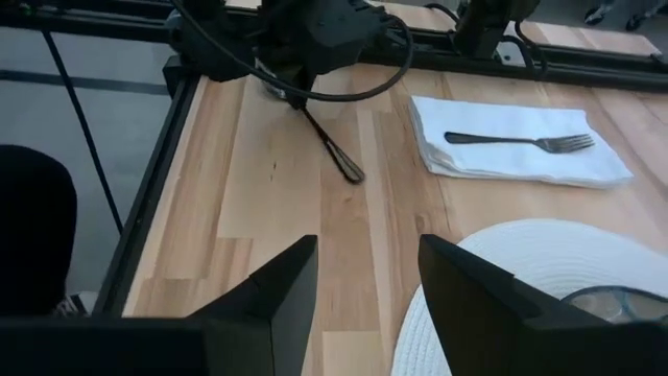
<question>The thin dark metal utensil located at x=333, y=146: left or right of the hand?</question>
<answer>left</answer>
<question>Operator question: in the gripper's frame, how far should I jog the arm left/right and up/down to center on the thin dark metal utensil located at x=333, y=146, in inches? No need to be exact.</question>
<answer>left 1 in, down 1 in</answer>
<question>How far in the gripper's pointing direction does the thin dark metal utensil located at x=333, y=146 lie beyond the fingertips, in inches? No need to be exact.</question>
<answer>approximately 10 in</answer>
